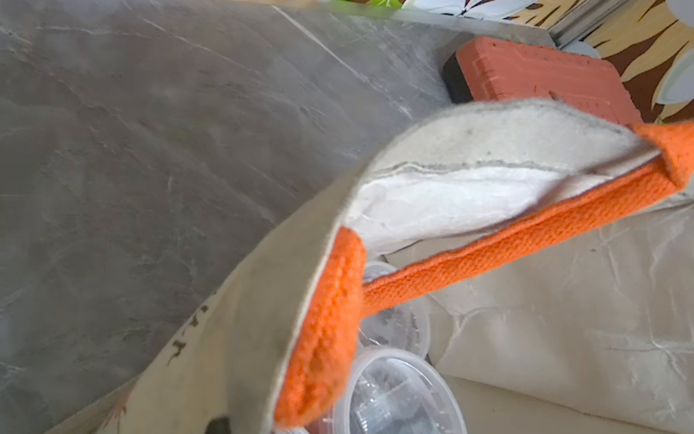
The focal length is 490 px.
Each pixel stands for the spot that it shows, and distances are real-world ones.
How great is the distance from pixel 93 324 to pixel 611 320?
0.287 m

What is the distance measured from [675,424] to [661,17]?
66.1 centimetres

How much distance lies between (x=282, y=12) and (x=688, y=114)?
1.953 ft

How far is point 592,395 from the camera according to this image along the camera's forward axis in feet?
1.090

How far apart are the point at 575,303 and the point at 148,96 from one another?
308 millimetres

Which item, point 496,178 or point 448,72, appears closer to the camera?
point 496,178

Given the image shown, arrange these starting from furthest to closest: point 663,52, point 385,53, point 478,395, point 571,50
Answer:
point 571,50 → point 663,52 → point 385,53 → point 478,395

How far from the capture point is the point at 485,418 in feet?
1.209

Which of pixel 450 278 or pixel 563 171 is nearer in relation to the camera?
pixel 563 171

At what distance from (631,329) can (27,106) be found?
0.376m

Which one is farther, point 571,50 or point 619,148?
point 571,50

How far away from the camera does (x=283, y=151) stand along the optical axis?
41.3 centimetres

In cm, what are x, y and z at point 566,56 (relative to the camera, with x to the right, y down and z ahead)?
(25.5, -18.5, 64.9)

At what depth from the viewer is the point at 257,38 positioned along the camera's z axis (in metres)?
0.445

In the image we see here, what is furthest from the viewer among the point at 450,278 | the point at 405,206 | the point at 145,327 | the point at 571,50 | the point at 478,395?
the point at 571,50

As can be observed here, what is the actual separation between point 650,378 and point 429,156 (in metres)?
0.208

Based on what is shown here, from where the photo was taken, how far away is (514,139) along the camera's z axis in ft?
0.545

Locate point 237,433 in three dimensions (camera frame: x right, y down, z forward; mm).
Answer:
(-19, 34, 84)

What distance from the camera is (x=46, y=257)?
0.269 metres

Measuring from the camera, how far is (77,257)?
0.281 meters

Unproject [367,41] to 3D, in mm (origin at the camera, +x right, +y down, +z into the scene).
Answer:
(19, -181, 540)

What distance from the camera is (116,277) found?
29.2 cm

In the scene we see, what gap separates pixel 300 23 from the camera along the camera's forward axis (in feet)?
1.607
